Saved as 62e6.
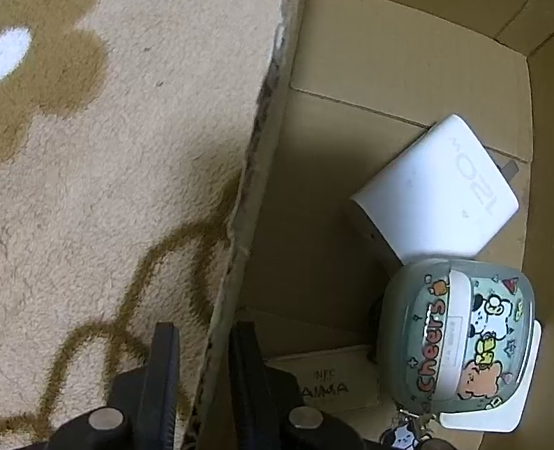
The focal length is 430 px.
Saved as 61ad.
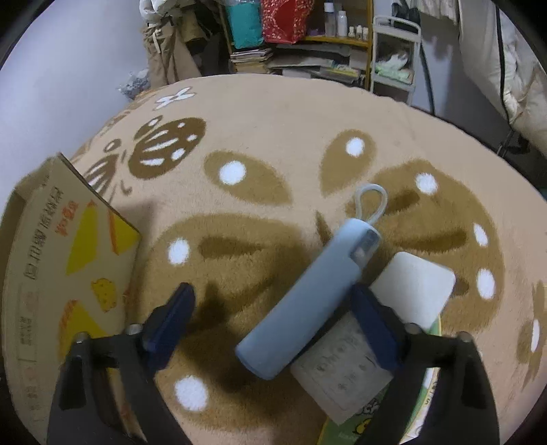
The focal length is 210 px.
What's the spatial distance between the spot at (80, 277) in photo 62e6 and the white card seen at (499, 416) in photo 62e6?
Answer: Somewhere around 0.191 m.
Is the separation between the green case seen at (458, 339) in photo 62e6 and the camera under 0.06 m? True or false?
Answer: False.
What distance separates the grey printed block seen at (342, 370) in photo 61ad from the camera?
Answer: Maybe 0.086 m.
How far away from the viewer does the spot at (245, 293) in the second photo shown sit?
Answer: It's roughly 0.133 m from the lens.
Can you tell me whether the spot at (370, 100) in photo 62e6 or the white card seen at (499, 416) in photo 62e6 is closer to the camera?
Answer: The nearer one is the white card seen at (499, 416) in photo 62e6.
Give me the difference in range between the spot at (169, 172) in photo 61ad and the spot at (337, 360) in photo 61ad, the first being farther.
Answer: Just about 0.104 m.
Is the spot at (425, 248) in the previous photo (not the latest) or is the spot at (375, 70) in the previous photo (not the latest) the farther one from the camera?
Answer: That would be the spot at (375, 70) in the previous photo (not the latest).
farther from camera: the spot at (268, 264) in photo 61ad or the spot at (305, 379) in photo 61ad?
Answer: It's the spot at (268, 264) in photo 61ad.
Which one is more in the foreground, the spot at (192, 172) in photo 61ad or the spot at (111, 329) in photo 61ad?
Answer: Going with the spot at (111, 329) in photo 61ad.
